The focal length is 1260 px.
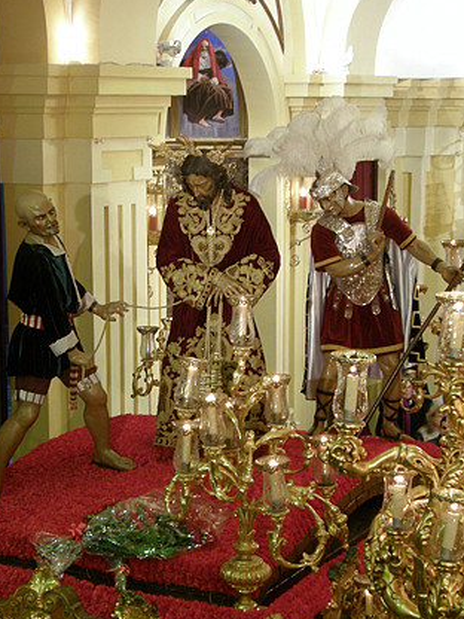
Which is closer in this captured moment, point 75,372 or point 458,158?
point 75,372

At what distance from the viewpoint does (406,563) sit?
3.78 metres

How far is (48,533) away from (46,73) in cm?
295

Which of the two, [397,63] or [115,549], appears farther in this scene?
[397,63]

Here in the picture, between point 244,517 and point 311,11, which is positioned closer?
point 244,517

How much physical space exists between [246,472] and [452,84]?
950 centimetres

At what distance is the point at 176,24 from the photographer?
31.6 ft

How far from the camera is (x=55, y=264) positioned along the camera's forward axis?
638 cm

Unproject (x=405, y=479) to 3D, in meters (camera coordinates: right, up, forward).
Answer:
(0.54, -0.53, 3.92)

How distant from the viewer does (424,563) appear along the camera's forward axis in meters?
3.56

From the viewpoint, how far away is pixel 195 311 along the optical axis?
7.03m

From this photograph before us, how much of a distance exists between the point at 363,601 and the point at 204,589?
0.71 metres

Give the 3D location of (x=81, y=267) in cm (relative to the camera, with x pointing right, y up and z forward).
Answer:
(-95, 27, 791)

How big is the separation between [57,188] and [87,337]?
95 centimetres

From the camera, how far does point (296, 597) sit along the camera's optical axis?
5250mm

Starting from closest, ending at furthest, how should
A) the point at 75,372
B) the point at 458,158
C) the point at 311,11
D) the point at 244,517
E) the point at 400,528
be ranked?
the point at 400,528 → the point at 244,517 → the point at 75,372 → the point at 311,11 → the point at 458,158

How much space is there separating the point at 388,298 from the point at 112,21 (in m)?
2.45

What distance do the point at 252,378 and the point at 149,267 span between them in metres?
2.78

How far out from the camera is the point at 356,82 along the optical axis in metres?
12.0

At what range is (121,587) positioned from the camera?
5.02 metres

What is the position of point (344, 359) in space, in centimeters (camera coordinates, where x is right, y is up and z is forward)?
(35, -16, 399)

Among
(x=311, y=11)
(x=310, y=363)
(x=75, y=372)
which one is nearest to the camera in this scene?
(x=75, y=372)

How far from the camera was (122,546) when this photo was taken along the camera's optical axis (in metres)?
5.59
